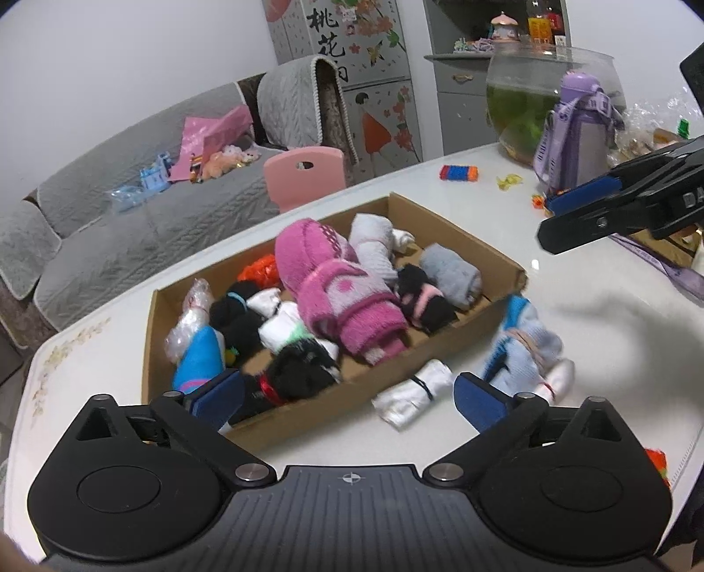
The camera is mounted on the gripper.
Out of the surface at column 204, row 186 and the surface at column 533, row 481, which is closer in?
the surface at column 533, row 481
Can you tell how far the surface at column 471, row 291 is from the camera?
approximately 27.4 cm
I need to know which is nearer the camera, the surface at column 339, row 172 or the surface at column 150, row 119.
the surface at column 339, row 172
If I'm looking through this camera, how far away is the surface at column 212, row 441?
approximately 7.2 cm
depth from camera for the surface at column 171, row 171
approximately 119.7 cm
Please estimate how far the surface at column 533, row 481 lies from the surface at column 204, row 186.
approximately 122.2 cm
